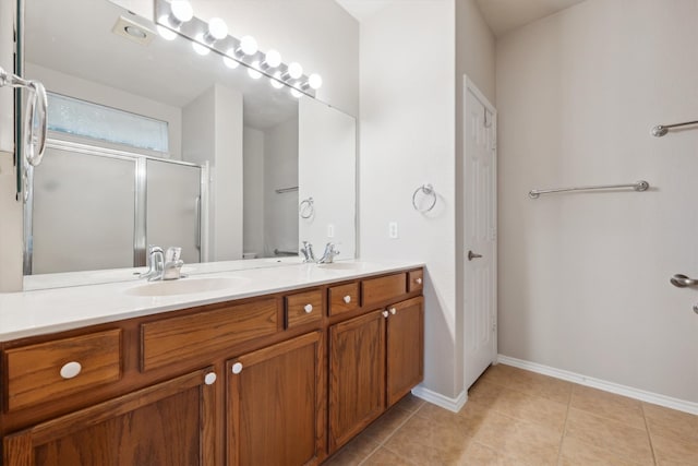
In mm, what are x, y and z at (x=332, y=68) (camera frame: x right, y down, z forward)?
(-115, -1119, 2145)

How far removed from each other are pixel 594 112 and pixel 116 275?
9.46ft

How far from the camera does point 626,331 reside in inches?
79.4

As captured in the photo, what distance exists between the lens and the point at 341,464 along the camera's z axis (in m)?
1.43

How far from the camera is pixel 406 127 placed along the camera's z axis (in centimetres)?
206

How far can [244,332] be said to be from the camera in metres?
1.01

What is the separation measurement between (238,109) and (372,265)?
114 centimetres

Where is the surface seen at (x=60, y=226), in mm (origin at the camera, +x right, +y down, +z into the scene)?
(-1030, -23, 1127)

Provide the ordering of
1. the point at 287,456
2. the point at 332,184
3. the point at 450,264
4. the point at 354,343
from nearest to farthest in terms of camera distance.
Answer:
the point at 287,456, the point at 354,343, the point at 450,264, the point at 332,184

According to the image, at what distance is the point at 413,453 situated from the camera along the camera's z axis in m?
1.50

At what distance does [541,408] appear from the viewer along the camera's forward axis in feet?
6.13

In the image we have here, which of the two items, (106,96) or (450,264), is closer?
(106,96)

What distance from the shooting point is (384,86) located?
2.19m

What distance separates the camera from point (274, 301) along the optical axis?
3.64 ft

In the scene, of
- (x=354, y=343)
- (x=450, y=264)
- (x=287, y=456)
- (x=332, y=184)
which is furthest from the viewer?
(x=332, y=184)

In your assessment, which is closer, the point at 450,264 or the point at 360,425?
the point at 360,425

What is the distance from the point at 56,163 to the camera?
112cm

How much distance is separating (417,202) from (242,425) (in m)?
1.50

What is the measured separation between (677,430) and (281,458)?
80.6 inches

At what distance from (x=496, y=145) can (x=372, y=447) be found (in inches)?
88.8

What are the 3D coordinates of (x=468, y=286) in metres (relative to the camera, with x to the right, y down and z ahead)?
(0.77, 0.34, 2.03)

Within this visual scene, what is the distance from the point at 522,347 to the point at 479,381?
0.49 meters

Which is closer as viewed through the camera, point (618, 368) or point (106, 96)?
point (106, 96)
